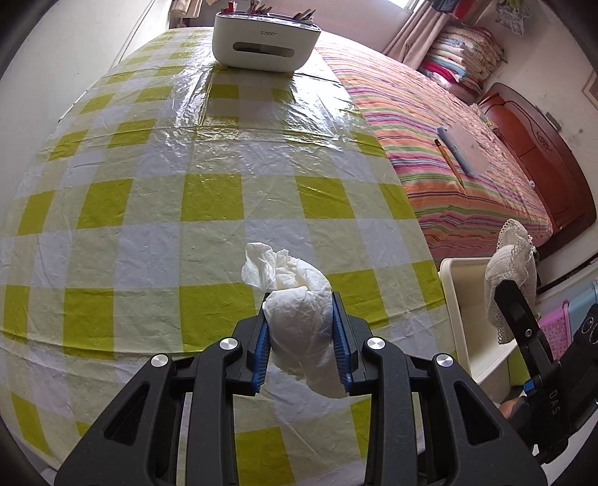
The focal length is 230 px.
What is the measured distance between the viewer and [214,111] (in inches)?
10.13

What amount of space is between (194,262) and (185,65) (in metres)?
0.434

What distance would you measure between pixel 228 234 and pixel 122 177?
0.447 feet

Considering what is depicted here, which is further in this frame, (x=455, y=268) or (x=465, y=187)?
(x=465, y=187)

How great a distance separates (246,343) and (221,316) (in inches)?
3.18

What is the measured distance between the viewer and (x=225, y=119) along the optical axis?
25.4cm

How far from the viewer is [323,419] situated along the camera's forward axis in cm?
13.5

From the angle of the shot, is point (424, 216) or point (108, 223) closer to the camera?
point (108, 223)

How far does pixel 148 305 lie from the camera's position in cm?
13.7

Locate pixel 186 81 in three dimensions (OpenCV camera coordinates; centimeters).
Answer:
(-19.4, -27.9, 28.2)

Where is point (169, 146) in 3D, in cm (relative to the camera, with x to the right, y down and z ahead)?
(-14.5, -11.0, 20.9)

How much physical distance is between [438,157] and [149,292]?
0.516 meters

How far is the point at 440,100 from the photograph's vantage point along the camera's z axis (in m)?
0.841

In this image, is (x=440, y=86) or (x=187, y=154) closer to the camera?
(x=187, y=154)

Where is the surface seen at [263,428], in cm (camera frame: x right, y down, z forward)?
(-2.6, 12.7, 12.2)

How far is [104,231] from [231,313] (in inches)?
5.37

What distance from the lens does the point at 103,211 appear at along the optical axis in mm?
153

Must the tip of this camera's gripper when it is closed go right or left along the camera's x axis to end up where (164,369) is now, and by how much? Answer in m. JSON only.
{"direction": "left", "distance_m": 0.046}

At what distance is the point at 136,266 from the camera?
14.6 centimetres

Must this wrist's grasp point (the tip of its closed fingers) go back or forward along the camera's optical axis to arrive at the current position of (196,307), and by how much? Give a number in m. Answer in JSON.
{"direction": "forward", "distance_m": 0.019}

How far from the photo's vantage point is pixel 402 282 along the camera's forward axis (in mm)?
216

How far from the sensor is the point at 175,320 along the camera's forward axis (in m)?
0.140

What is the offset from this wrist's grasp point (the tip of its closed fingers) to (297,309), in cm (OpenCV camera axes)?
(-0.1, -0.7, -3.4)

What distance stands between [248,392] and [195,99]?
14.04 inches

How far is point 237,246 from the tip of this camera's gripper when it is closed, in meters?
0.079

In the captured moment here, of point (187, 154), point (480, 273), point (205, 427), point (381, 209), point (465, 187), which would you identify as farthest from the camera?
point (465, 187)

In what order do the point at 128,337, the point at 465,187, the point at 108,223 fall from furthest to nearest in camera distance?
the point at 465,187 → the point at 108,223 → the point at 128,337
